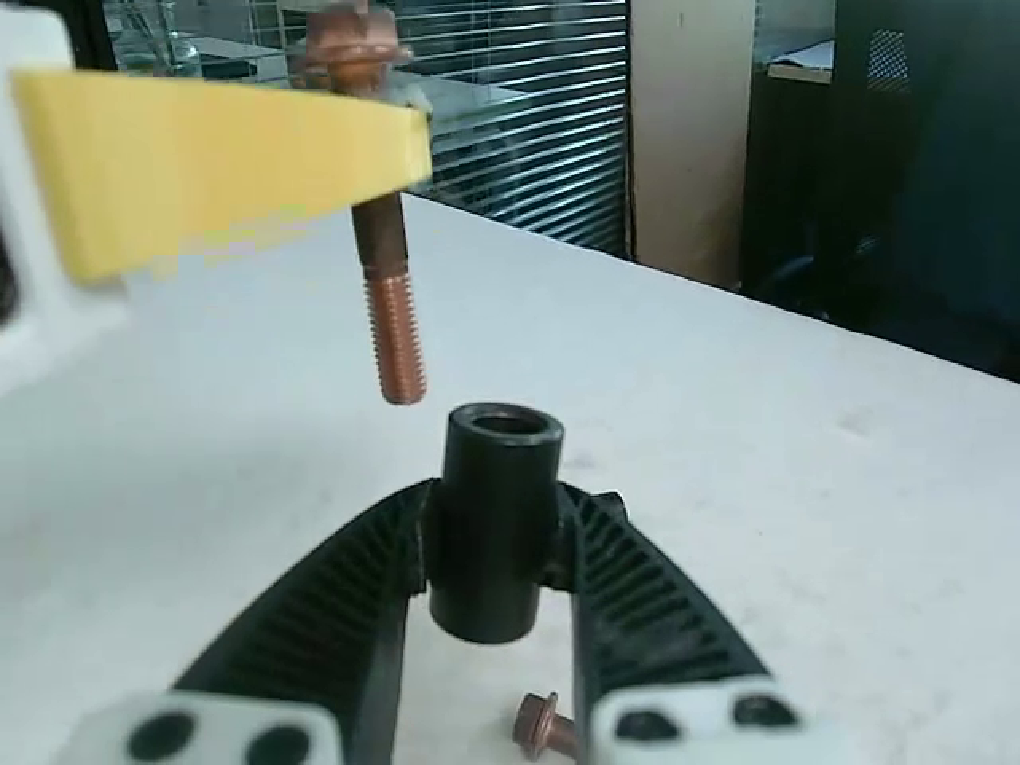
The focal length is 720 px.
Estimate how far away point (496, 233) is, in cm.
56.9
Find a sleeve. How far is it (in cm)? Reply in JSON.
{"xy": [502, 455], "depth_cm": 11.7}
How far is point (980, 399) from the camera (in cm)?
37.9
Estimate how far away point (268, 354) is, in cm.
41.5
